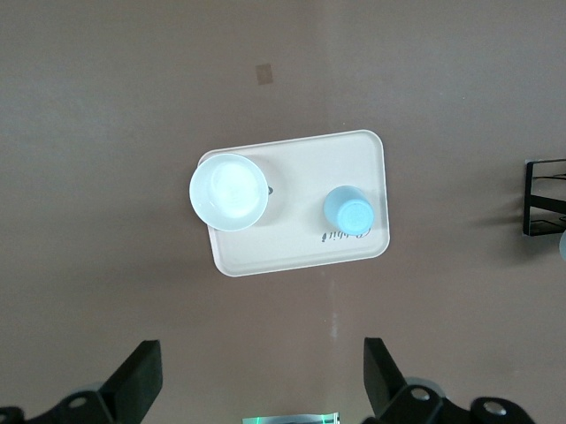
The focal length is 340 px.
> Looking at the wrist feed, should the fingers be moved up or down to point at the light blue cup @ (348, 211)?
Up
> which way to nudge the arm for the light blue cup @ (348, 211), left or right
Right
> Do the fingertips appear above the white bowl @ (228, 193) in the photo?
No
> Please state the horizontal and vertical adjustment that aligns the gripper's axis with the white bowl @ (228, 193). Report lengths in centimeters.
Left by 8.4 centimeters, up by 6.3 centimeters
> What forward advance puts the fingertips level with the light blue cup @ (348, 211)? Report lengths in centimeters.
34.0 centimeters
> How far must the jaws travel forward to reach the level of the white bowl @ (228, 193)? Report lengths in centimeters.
40.4 centimeters
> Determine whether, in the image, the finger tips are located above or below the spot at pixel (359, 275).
Below
